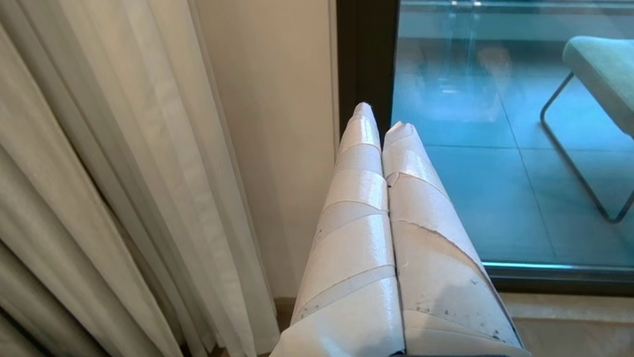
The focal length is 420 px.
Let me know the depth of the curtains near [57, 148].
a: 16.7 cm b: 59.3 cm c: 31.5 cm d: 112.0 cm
b
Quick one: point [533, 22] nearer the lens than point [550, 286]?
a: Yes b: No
a
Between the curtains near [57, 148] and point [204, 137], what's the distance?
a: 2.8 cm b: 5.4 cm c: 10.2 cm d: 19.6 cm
d
